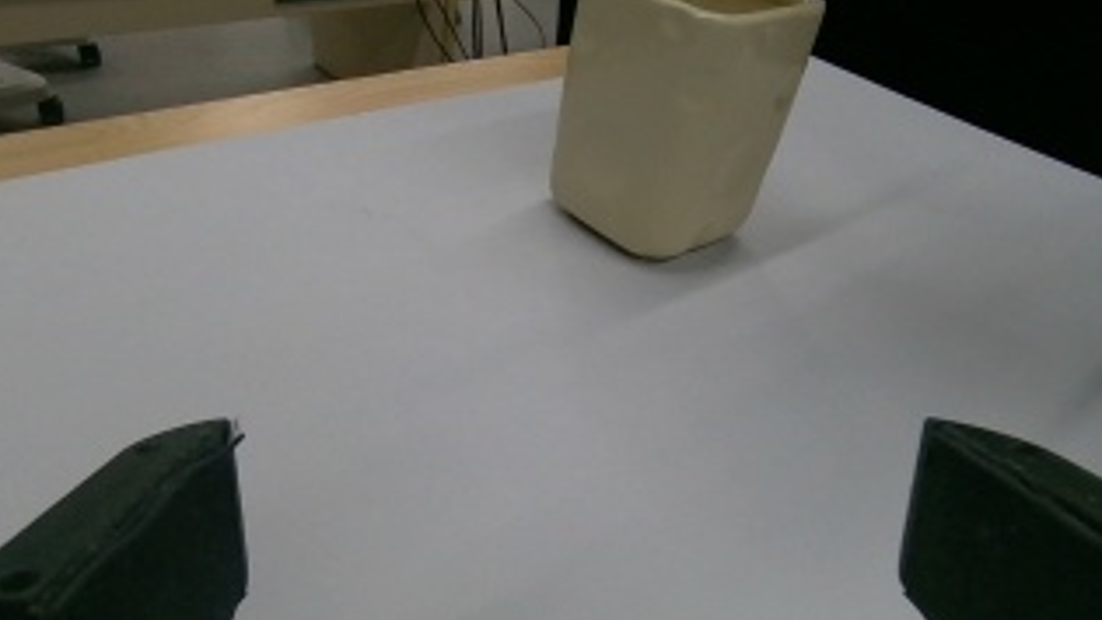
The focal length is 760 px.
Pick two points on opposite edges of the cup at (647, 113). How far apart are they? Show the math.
True span ~ 9.6 cm
Edge pixels: (563, 102), (781, 132)
Span in the image = sqrt((781 - 563)**2 + (132 - 102)**2) = 220 px
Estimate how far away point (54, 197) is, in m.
0.337
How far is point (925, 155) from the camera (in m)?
0.486
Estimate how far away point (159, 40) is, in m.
2.039
